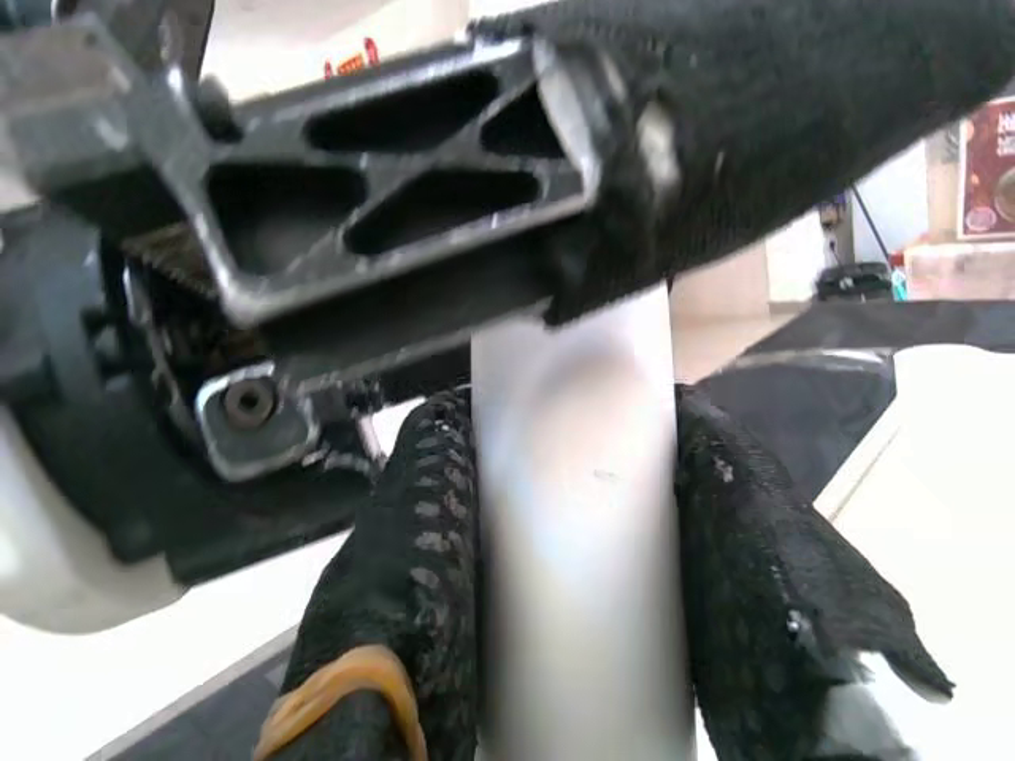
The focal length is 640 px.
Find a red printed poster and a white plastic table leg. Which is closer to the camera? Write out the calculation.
Red printed poster: pixel (988, 130), depth ≈ 82.2 cm
White plastic table leg: pixel (576, 428), depth ≈ 7.2 cm
Depths: 7.2 < 82.2
Closer to the camera: white plastic table leg
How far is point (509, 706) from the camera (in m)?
0.071
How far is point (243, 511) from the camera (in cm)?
9.1
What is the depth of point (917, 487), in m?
0.299
